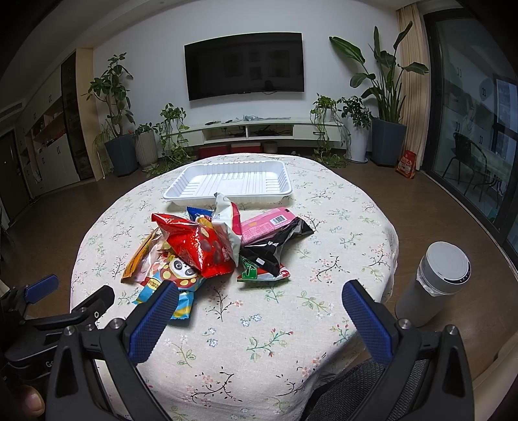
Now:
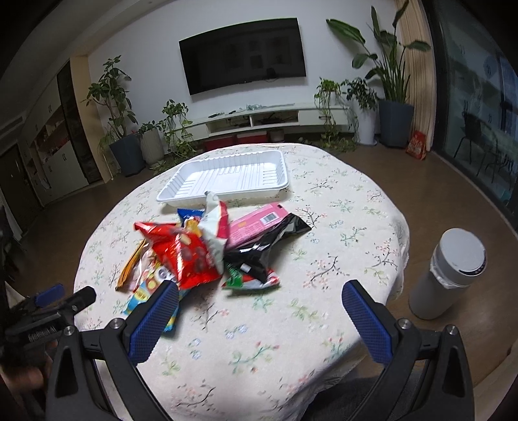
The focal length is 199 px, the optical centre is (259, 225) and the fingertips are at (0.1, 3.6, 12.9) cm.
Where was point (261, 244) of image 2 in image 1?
[274, 241]
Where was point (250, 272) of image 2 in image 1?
[263, 265]
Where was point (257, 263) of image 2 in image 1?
[271, 258]
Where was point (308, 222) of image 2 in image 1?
[311, 226]
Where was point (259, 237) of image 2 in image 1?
[271, 236]
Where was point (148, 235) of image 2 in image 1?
[165, 227]
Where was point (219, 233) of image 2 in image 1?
[234, 230]
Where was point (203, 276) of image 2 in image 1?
[219, 268]
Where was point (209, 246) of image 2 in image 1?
[228, 240]
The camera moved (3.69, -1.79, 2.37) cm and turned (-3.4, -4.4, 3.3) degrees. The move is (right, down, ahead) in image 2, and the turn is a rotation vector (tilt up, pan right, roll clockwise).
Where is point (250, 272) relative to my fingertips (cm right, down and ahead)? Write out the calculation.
In image 1: (263, 265)
Lens distortion: small
Corrected for the turn = (263, 265) rotated by (3.4, 4.4, -3.3) degrees = (280, 252)
Shift in x = 280 - 250 = 30 px
Pixels from centre = 280 - 259 = 21 px
Depth = (focal length × move right - pixels from centre × move ahead) / shift = (199 × 3.69 - 21 × 2.37) / 30 = (734.31 - 49.77) / 30 = 684.54 / 30 = 22.8 cm
Right of the camera = (x - centre x) × depth / focal length = (250 - 259) × 22.8 / 199 = -1.0 cm
Down from the camera = (y - centre y) × depth / focal length = (272 - 225) × 22.8 / 199 = 5.4 cm
From the fingertips = (right, down, depth) - fingertips = (-1.0, 5.4, 22.8) - (0.1, 3.6, 12.9) = (-1.1, 1.8, 9.9) cm
If I closed now, would that point be between the fingertips? no
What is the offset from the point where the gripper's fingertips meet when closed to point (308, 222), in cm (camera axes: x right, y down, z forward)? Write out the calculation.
In image 1: (311, 226)
Lens distortion: small
Corrected for the turn = (311, 226) rotated by (3.4, 4.4, -3.3) degrees = (327, 211)
Shift in x = 327 - 308 = 19 px
Pixels from centre = 327 - 259 = 68 px
Depth = (focal length × move right - pixels from centre × move ahead) / shift = (199 × 3.69 - 68 × 2.37) / 19 = (734.31 - 161.16) / 19 = 573.15 / 19 = 30.2 cm
Right of the camera = (x - centre x) × depth / focal length = (308 - 259) × 30.2 / 199 = 7.4 cm
Down from the camera = (y - centre y) × depth / focal length = (222 - 225) × 30.2 / 199 = -0.5 cm
From the fingertips = (right, down, depth) - fingertips = (7.4, -0.5, 30.2) - (0.1, 3.6, 12.9) = (7.3, -4.1, 17.3) cm
If I closed now, would that point be between the fingertips? no
